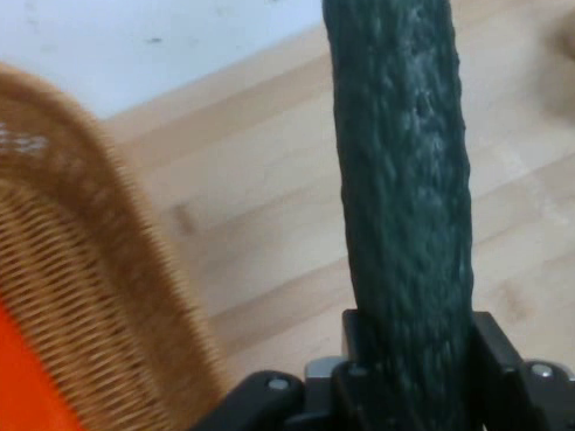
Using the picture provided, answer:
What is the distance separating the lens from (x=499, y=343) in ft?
0.498

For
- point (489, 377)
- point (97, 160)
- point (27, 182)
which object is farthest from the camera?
point (27, 182)

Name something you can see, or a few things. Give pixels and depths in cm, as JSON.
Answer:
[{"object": "orange-red carrot", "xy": [9, 381], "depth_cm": 35.2}]

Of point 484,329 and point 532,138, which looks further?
point 532,138

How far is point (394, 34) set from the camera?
0.152 m

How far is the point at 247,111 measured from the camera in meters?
0.423

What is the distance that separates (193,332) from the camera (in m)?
0.314

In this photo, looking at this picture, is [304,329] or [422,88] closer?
[422,88]

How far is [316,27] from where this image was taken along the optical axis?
0.435 metres

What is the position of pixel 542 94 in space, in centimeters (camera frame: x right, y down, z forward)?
(14.7, -7.0, 40.7)

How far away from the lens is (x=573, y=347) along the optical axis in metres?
0.366

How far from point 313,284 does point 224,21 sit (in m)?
0.177

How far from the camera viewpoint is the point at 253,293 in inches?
15.39

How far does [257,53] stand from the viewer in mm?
434

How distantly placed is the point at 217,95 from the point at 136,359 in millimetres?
162

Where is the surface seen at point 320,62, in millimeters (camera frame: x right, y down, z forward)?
(20, -92, 427)

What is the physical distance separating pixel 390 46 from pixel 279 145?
0.865 feet

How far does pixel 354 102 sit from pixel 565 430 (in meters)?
0.081
